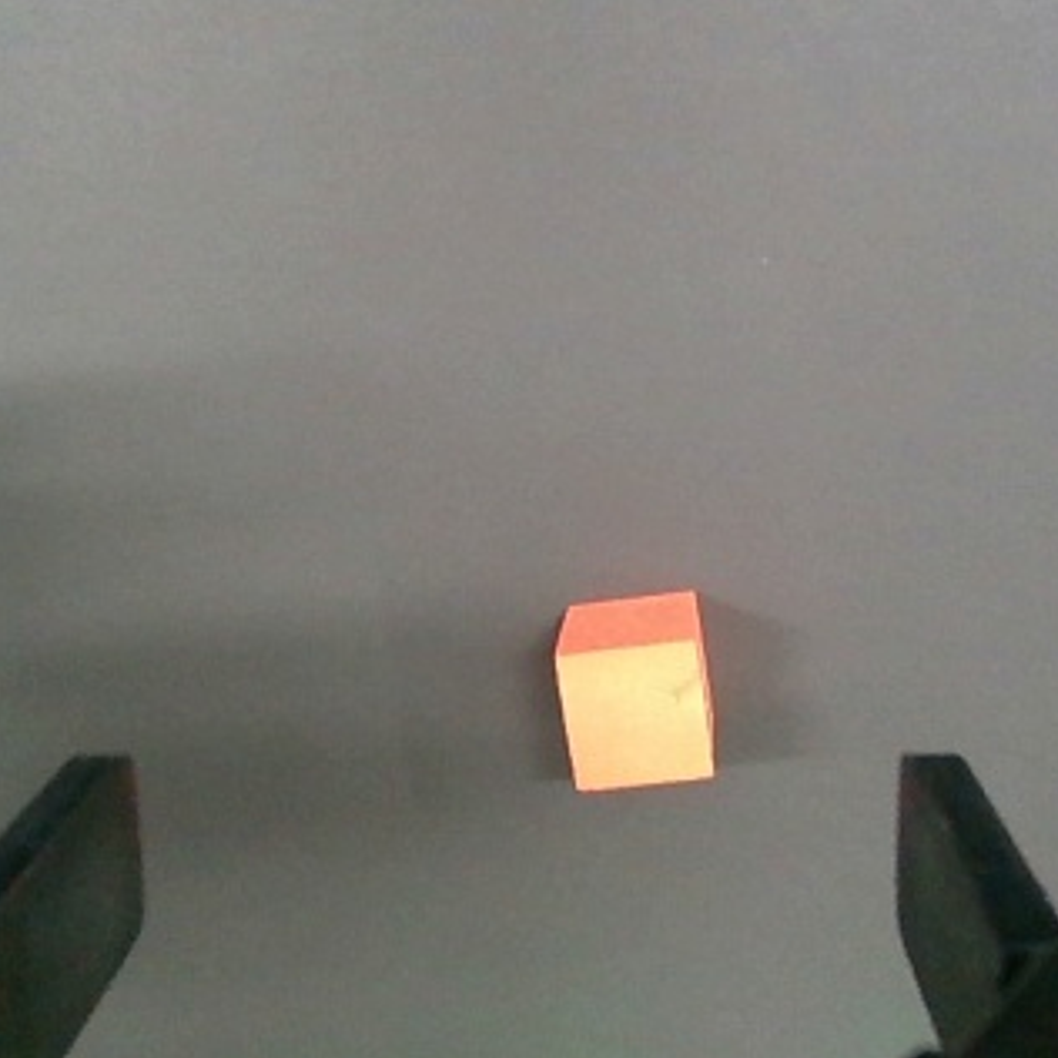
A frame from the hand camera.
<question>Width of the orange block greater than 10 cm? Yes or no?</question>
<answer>No.</answer>
